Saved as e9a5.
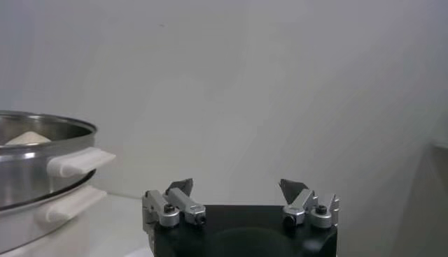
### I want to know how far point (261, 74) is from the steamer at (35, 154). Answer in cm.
around 45.8 cm

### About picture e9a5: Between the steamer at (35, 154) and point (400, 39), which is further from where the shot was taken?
point (400, 39)

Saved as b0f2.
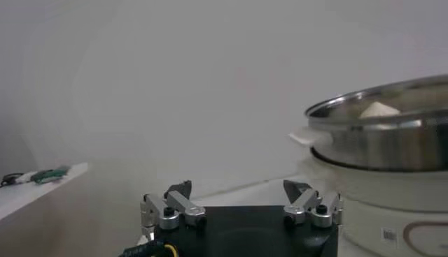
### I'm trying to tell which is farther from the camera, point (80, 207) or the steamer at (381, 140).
point (80, 207)

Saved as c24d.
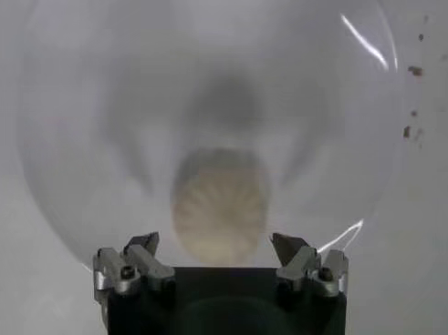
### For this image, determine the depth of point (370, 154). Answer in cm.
around 28.8 cm

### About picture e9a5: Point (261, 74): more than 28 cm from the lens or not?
yep

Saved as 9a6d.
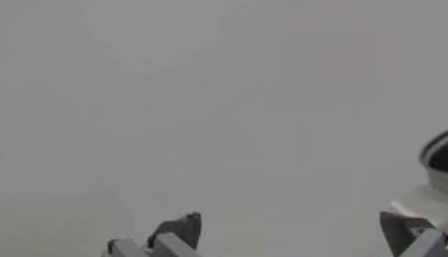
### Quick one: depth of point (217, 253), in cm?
around 67.9 cm

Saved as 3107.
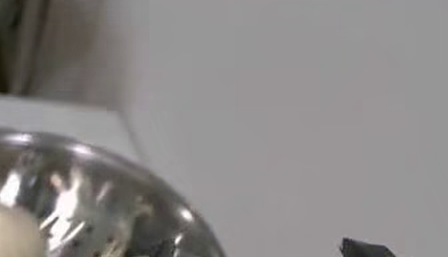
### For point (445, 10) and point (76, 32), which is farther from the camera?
point (76, 32)

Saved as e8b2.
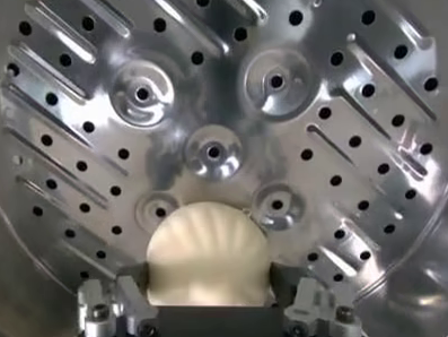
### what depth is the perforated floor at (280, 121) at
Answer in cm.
around 20.9 cm

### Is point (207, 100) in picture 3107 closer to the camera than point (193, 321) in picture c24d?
nope

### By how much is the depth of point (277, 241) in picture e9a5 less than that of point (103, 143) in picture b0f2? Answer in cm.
54.3 cm

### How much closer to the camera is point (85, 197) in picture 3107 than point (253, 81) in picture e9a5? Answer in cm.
13.2 cm

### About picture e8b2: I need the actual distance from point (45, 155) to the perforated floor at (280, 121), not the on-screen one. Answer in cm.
around 13.9 cm

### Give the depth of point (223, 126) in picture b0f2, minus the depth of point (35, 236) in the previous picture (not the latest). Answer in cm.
31.9 cm

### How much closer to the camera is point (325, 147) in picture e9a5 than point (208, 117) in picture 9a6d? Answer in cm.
9.2 cm

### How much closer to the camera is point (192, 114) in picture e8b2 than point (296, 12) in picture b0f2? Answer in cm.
41.3 cm

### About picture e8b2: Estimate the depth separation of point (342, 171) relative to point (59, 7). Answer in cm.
around 3.6 cm

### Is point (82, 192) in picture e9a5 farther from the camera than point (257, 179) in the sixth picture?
yep

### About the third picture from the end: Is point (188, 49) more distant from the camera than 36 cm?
yep

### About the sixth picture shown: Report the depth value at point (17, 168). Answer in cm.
around 21.4 cm

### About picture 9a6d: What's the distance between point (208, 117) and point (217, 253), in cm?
around 20.5 cm

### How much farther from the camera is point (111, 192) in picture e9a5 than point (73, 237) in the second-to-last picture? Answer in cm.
22.5 cm

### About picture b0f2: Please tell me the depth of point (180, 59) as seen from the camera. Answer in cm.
around 63.2 cm

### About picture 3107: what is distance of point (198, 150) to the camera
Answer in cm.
around 69.0 cm

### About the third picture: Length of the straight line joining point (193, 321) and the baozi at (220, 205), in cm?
around 14.6 cm

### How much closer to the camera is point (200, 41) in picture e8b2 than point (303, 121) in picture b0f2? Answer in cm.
48.5 cm

